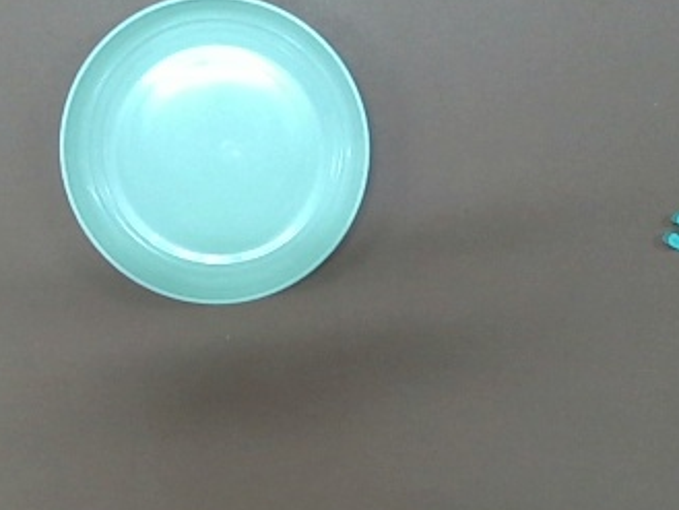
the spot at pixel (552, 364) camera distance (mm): 572
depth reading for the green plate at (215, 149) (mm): 518
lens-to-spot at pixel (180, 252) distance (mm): 526
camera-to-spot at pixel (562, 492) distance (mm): 590
